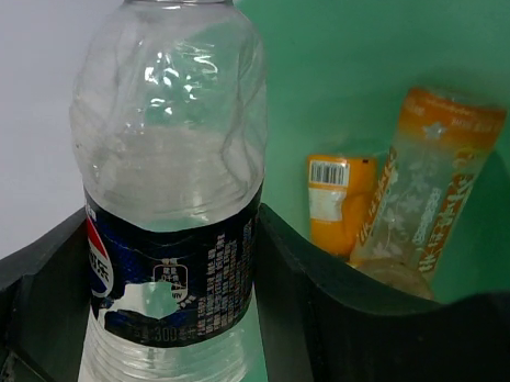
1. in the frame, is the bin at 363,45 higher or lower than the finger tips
higher
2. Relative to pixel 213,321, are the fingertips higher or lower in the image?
higher
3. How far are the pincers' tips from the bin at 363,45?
8.1 inches
